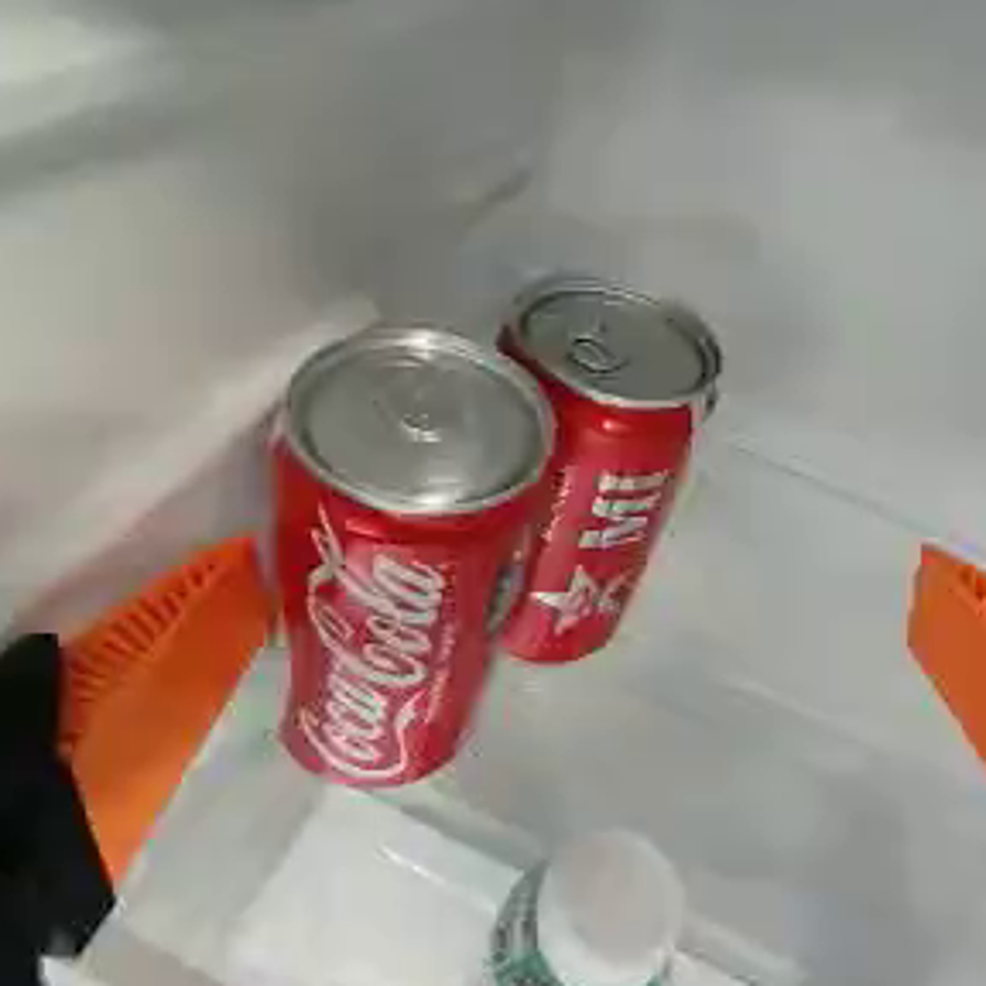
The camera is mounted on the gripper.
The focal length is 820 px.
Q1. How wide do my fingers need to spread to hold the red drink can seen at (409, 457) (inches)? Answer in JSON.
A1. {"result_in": 1.9}

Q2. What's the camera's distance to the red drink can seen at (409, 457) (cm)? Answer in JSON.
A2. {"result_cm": 15.8}

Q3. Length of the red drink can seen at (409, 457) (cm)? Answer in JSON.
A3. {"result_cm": 11.1}

